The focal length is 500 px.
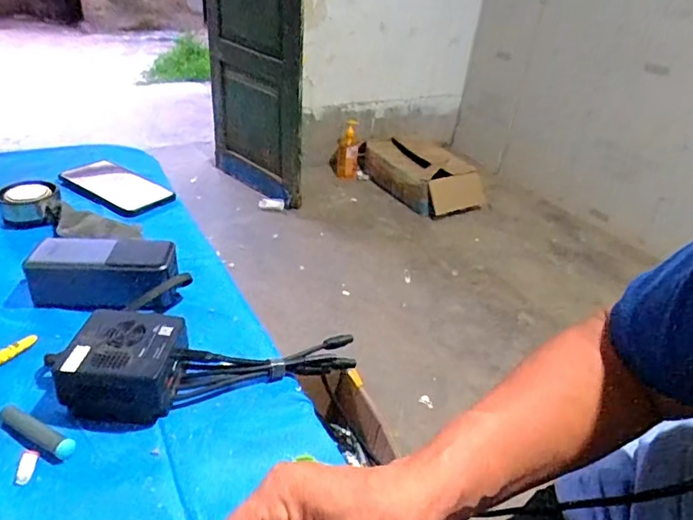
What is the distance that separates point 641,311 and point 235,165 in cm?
193.9

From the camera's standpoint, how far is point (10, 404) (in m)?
0.378

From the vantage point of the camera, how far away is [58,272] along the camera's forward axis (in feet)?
1.527

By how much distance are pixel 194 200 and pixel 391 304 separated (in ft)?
3.061

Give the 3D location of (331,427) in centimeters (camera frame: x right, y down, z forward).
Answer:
(-3.0, 33.3, 99.3)

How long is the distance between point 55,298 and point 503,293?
1.294 metres

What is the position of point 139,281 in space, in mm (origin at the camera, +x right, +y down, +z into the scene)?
(-197, 21, 475)

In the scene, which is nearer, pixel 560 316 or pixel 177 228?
pixel 177 228

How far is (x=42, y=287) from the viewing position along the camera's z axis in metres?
0.470

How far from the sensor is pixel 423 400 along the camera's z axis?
3.997 ft

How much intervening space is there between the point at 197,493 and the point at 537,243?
1659mm

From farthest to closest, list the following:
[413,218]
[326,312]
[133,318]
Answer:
[413,218]
[326,312]
[133,318]

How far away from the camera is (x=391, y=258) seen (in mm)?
1651

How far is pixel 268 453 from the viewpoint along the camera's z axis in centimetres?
36.9

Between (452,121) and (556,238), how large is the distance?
26.23 inches

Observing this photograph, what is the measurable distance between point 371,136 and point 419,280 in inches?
34.77

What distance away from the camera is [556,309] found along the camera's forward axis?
5.043ft

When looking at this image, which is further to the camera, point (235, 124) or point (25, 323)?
point (235, 124)

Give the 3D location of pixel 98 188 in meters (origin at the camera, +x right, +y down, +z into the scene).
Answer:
(-0.548, -0.158, 1.099)

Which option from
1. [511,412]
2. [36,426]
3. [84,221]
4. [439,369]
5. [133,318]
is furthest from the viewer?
[439,369]

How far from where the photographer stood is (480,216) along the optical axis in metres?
1.950

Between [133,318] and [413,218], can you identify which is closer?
[133,318]

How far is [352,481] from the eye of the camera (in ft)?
0.885
